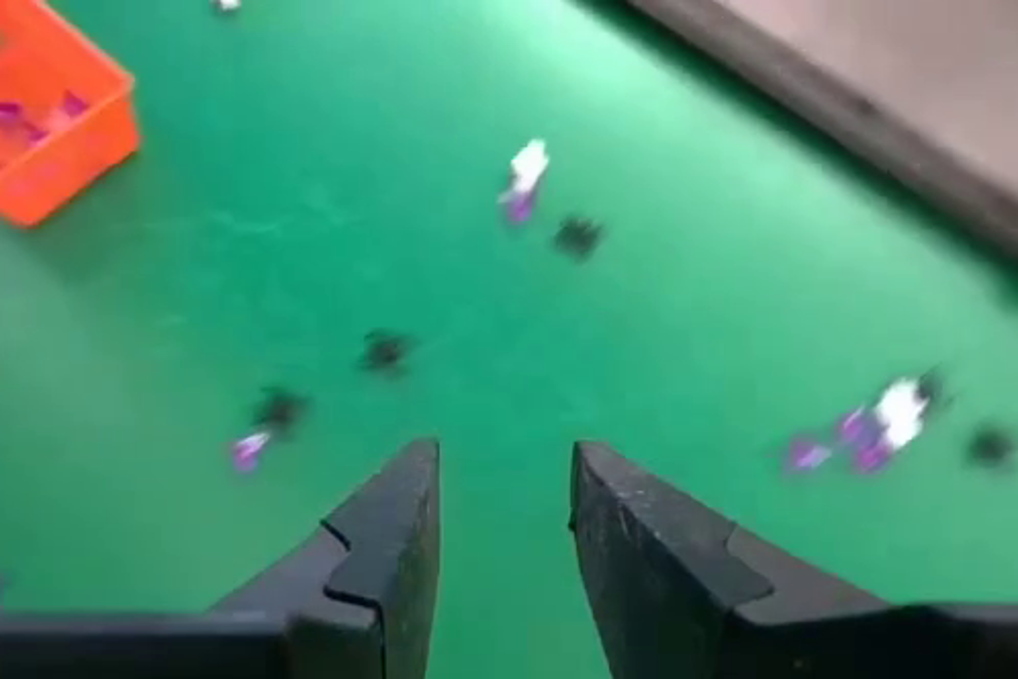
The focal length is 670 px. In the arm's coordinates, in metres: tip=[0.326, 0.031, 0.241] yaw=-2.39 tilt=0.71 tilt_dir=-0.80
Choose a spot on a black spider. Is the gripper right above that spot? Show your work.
Black spider: at (581, 232)
Where the gripper would land: (486, 571)
Gap right in the picture ≈ 0.062 m
Gap up in the picture ≈ 0.206 m
Picture right, in the arm's axes = (cos(yaw), sin(yaw)) = (cos(-2.39), sin(-2.39)) = (-0.731, -0.683)
Picture up, in the arm's axes = (-sin(yaw), cos(yaw)) = (0.683, -0.731)
Move = gap right × picture right + gap up × picture up = 0.062 × (-0.731, -0.683) + 0.206 × (0.683, -0.731) = (0.095, -0.193) m
New position = tip + move = (0.326, 0.031) + (0.095, -0.193) = (0.421, -0.162) m
Length of the move = √(0.095² + (-0.193)²) = 0.215 m
Lined up (within 0.02 m)? 0.215 ≥ 0.02, so no
